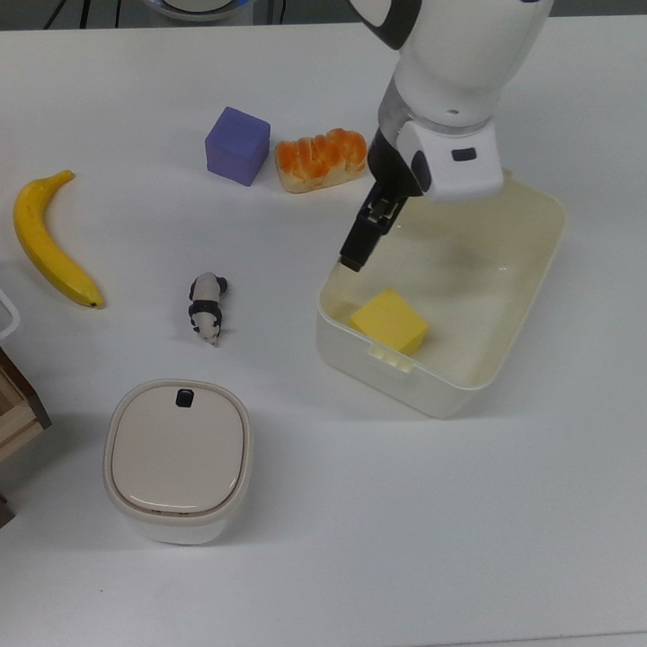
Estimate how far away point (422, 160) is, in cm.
64.5
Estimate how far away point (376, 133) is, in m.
0.713
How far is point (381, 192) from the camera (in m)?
0.734
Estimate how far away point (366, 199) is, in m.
0.764
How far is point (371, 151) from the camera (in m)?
0.722
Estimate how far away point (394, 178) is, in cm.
71.1
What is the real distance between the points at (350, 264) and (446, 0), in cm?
30.2
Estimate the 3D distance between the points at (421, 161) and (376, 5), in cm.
12.4
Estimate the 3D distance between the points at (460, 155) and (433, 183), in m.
0.033
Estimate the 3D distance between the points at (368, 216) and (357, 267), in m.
0.099
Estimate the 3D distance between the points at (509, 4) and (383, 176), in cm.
20.7
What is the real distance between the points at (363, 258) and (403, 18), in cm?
23.0
